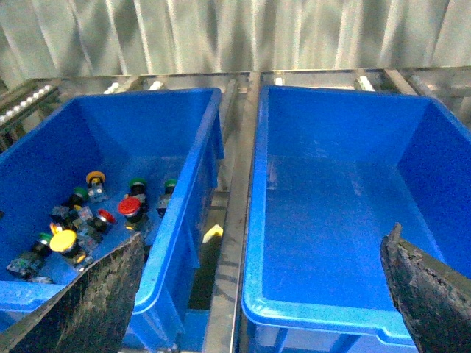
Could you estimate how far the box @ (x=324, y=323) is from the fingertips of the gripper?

7.4 inches.

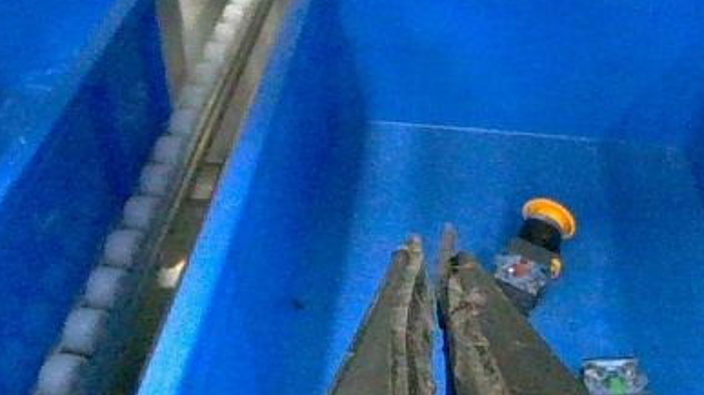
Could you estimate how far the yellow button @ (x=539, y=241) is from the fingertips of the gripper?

17.5 inches.

